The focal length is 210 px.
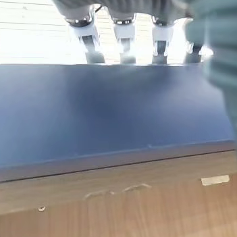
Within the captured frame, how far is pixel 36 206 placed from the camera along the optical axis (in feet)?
0.391

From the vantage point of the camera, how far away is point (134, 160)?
0.109 meters

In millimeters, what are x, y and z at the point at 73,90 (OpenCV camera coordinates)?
(-21, -13, 102)

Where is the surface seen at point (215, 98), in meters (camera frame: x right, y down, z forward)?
(0.056, -0.011, 0.117)

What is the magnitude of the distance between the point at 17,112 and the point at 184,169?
95 mm

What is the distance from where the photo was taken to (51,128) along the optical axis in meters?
0.093

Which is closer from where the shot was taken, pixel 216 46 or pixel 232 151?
pixel 216 46

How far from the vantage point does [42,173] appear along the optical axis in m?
0.098

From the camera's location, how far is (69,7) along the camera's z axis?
3.83 inches

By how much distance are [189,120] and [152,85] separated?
0.088 feet

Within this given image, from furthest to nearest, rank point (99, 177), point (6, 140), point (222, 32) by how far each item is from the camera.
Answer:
point (99, 177)
point (6, 140)
point (222, 32)

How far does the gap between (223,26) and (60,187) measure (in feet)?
0.341

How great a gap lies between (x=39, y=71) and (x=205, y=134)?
0.088m

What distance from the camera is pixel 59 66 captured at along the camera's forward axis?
0.106m

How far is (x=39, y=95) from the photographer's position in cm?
9.9

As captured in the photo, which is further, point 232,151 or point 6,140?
point 232,151

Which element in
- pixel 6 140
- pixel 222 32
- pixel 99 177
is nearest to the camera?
pixel 222 32

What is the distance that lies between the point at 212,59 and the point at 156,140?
0.049 metres

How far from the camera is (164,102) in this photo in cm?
11.0

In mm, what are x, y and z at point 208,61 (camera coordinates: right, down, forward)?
(28, -18, 64)

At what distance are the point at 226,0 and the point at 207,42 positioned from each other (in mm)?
12

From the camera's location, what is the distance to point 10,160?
86 millimetres
